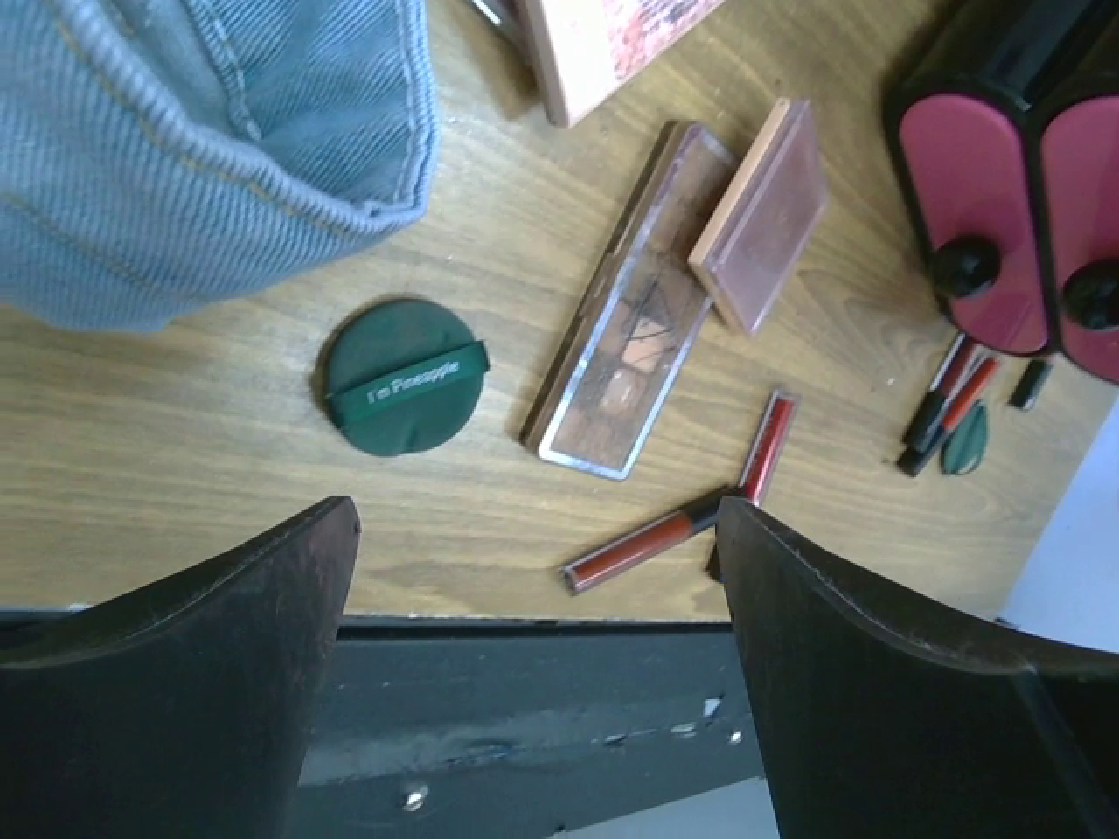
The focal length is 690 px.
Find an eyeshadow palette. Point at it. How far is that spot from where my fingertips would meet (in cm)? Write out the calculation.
Where the fingertips would meet: at (534, 514), depth ≈ 14.9 cm
Eyeshadow palette: at (642, 310), depth ≈ 25.1 cm
Forward = object depth − fingertip depth = 25.1 − 14.9 = 10.2 cm
Right of the fingertips ≈ 3.5 cm
Down from the fingertips ≈ -6.2 cm
Total distance = √(forward² + right² + down²) = √(10.2² + 3.5² + (-6.2)²) = 12.4 cm
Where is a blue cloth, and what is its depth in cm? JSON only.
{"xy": [200, 149], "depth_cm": 7.3}
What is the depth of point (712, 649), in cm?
39.7
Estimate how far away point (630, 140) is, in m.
0.233
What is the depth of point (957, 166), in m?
0.297
